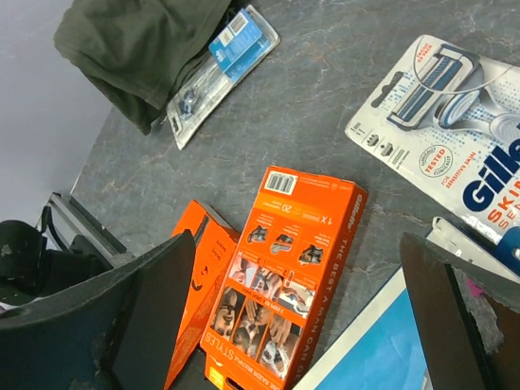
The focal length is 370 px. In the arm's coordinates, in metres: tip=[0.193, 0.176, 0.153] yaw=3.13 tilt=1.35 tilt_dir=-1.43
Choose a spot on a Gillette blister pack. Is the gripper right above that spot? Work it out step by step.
Gillette blister pack: pixel (502, 141)
Where the gripper would land: (420, 290)
Offset right in the picture: about 0.074 m
Offset up in the picture: about 0.080 m
Picture right, in the arm's axes = (cos(yaw), sin(yaw)) = (cos(3.13), sin(3.13)) = (-1.000, 0.012)
Picture up, in the arm's axes = (-sin(yaw), cos(yaw)) = (-0.012, -1.000)
Move = offset right * picture right + offset up * picture up = 0.074 * (-1.000, 0.012) + 0.080 * (-0.012, -1.000) = (-0.075, -0.079) m
New position = tip + move = (0.193, 0.176) + (-0.075, -0.079) = (0.118, 0.097) m
Distance to move = sqrt((-0.075)^2 + (-0.079)^2) = 0.109 m
Lined up (within 0.02 m)? 0.109 >= 0.02, so no
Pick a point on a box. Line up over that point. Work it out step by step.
Box: pixel (261, 333)
Where the gripper would land: (420, 290)
Offset right in the picture: about -0.122 m
Offset up in the picture: about -0.022 m
Picture right, in the arm's axes = (cos(yaw), sin(yaw)) = (cos(3.13), sin(3.13)) = (-1.000, 0.012)
Picture up, in the arm's axes = (-sin(yaw), cos(yaw)) = (-0.012, -1.000)
Move = offset right * picture right + offset up * picture up = -0.122 * (-1.000, 0.012) + (-0.022) * (-0.012, -1.000) = (0.122, 0.021) m
New position = tip + move = (0.193, 0.176) + (0.122, 0.021) = (0.315, 0.197) m
Distance to move = sqrt(0.122^2 + 0.021^2) = 0.124 m
Lined up before moving (within 0.02 m)? 0.124 >= 0.02, so no
